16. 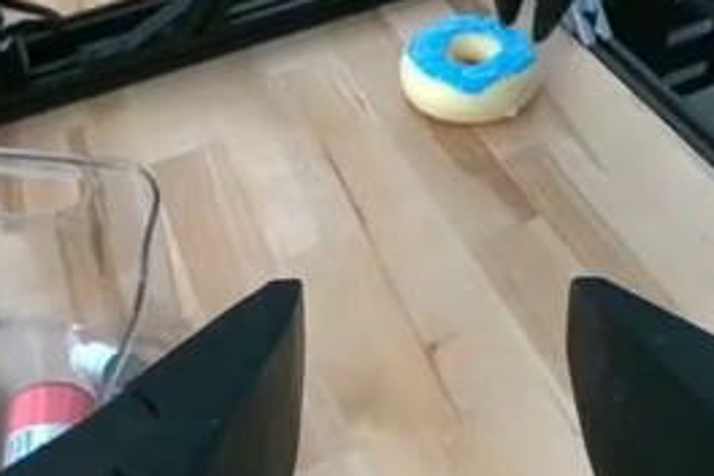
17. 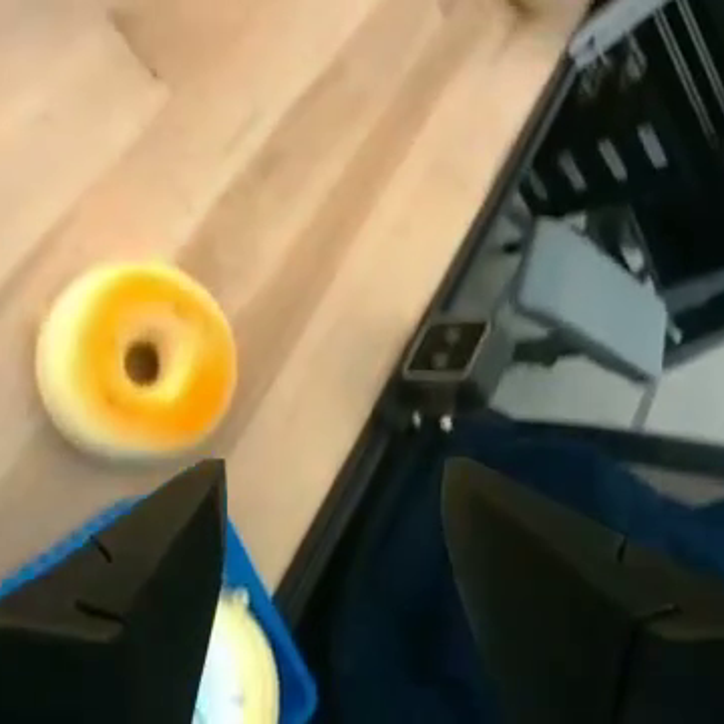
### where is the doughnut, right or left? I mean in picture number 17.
left

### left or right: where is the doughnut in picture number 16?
right

